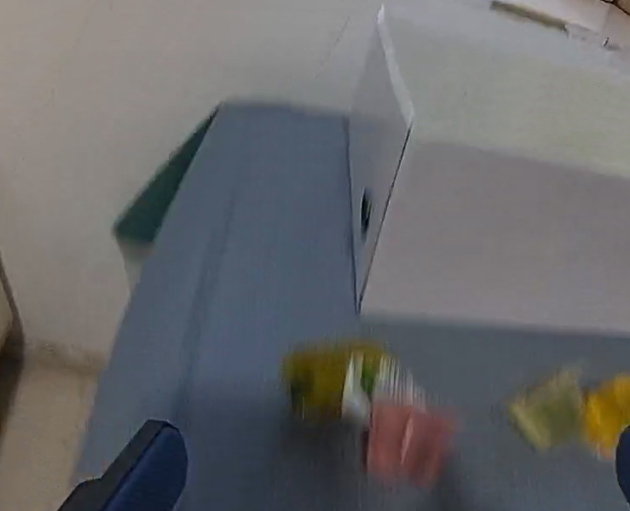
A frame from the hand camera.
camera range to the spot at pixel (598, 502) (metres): 0.212
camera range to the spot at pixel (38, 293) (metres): 0.763
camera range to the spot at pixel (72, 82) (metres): 0.534
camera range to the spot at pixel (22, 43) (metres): 0.500
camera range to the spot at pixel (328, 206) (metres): 0.367
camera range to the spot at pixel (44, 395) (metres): 0.858
